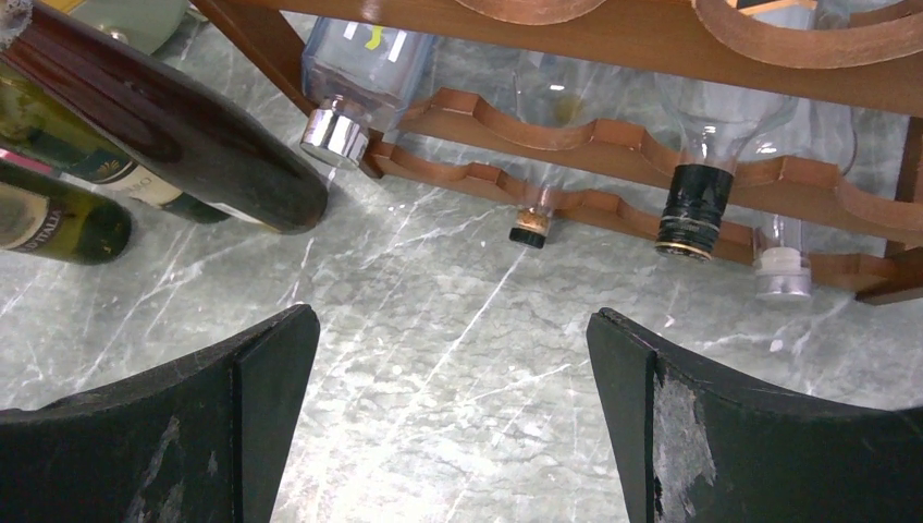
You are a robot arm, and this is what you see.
Prompt: From the camera's view, if the gripper moved a little rightward, would the space between it and the likeliest wine bottle at (181, 130) get larger or smaller?
Response: larger

Prompt: If I drag the likeliest wine bottle at (181, 130) straight toward the silver cap at (334, 141), which way does it move in the image, right or left?
Response: right

Prompt: Scanning the picture right to left like Arabic text, which would you reach first, the silver cap at (334, 141) or the black cap at (524, 236)?
Response: the black cap

